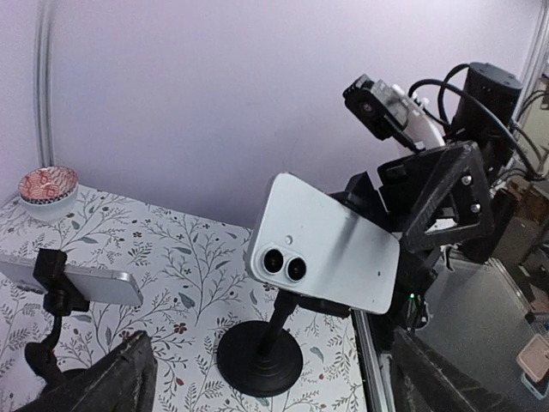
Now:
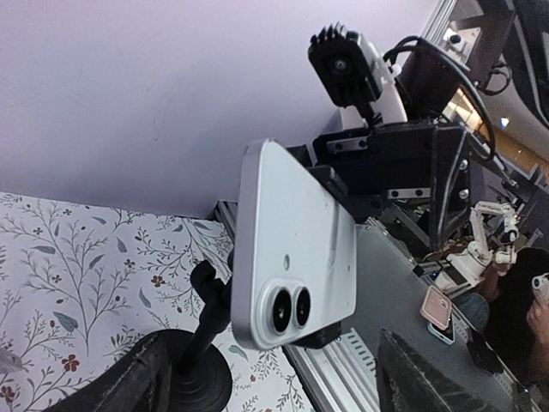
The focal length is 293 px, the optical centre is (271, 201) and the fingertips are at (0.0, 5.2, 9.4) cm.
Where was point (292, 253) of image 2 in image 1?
[295, 236]
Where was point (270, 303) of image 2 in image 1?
[264, 253]
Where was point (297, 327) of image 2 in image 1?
[288, 278]
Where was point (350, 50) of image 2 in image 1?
[366, 96]
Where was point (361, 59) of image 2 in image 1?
[377, 101]
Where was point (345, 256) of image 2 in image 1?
[368, 259]
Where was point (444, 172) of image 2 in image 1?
[433, 185]
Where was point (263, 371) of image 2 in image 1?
[333, 374]
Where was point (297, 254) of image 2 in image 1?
[300, 238]
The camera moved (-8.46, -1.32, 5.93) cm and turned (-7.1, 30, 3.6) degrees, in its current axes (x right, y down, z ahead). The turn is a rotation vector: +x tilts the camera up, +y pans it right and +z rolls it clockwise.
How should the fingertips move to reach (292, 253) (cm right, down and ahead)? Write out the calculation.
Match in image 1: (295, 236)
Lens distortion: small
Corrected for the turn = (295, 236) rotated by (7.1, -30, -3.6) degrees = (134, 204)
Parallax in x = 134 − 292 = -158 px
Pixels from centre = 134 − 271 = -137 px
Depth = (focal length × move right − pixels from centre × move ahead) / parallax = (293 × (-8.46) − (-137) × 5.93) / (-158) = (-2478.78 − (-812.41)) / (-158) = -1666.37 / (-158) = 10.5 cm
Right of the camera = (x − centre x) × depth / focal length = (292 − 271) × 10.5 / 293 = 0.8 cm
Down from the camera = (y − centre y) × depth / focal length = (253 − 201) × 10.5 / 293 = 1.9 cm
From the fingertips = (right, down, depth) − fingertips = (0.8, 1.9, 10.5) − (0.0, 5.2, 9.4) = (0.8, -3.3, 1.1) cm
Between the fingers? no
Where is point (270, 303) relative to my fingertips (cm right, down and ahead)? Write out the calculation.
Match in image 1: (264, 253)
Lens distortion: small
Corrected for the turn = (264, 253) rotated by (7.1, -30, -3.6) degrees = (97, 227)
Parallax in x = 97 − 270 = -173 px
Pixels from centre = 97 − 271 = -174 px
Depth = (focal length × move right − pixels from centre × move ahead) / parallax = (293 × (-8.46) − (-174) × 5.93) / (-173) = (-2478.78 − (-1031.82)) / (-173) = -1446.96 / (-173) = 8.4 cm
Right of the camera = (x − centre x) × depth / focal length = (270 − 271) × 8.4 / 293 = 0.0 cm
Down from the camera = (y − centre y) × depth / focal length = (303 − 201) × 8.4 / 293 = 2.9 cm
From the fingertips = (right, down, depth) − fingertips = (0.0, 2.9, 8.4) − (0.0, 5.2, 9.4) = (0.0, -2.3, -1.0) cm
Between the fingers? no
